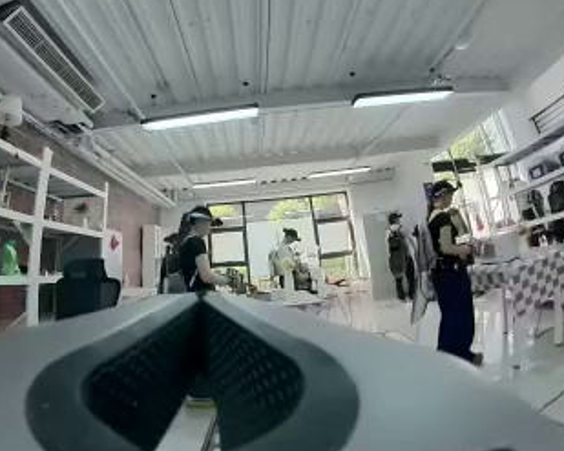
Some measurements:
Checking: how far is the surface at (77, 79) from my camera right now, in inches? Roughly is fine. roughly 67in
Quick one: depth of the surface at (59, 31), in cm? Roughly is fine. roughly 134cm
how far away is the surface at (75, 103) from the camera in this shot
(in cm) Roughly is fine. roughly 194cm
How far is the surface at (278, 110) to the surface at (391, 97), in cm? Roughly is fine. roughly 120cm
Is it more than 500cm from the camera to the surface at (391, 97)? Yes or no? no
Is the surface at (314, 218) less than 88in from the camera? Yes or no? no
